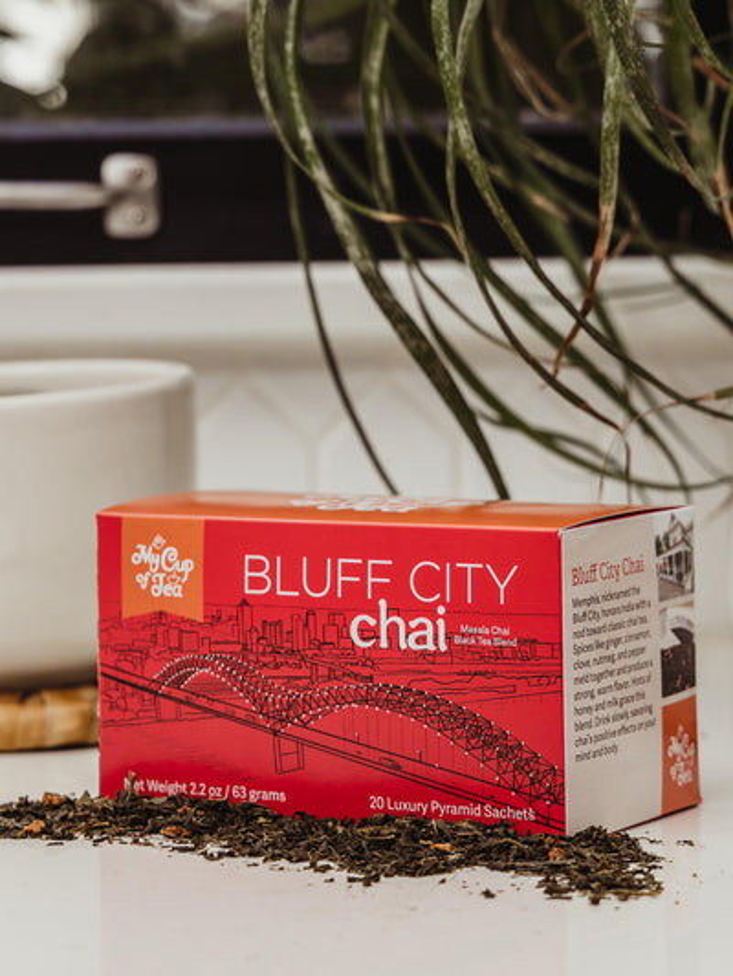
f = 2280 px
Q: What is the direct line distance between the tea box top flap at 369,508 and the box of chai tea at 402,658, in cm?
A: 5.5
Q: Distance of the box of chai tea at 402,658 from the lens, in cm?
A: 67.8
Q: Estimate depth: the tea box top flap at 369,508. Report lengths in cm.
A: 71.0
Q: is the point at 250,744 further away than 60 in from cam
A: nope
